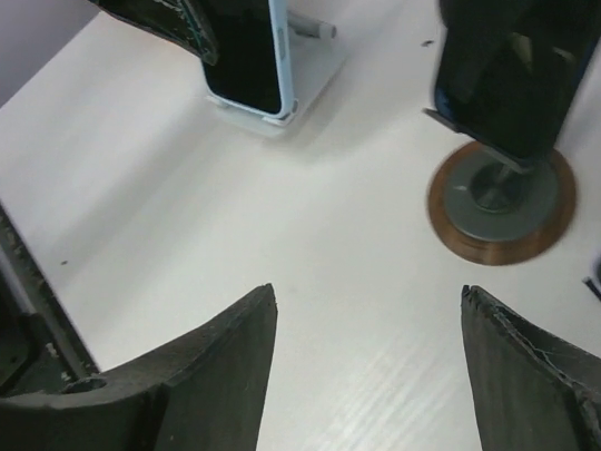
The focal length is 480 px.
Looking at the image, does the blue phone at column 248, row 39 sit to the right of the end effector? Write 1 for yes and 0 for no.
0
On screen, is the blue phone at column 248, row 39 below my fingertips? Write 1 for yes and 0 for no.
0.
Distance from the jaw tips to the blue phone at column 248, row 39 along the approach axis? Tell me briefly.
209mm.
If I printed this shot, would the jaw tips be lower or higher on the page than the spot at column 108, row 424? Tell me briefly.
In the shot, the jaw tips appear higher than the spot at column 108, row 424.
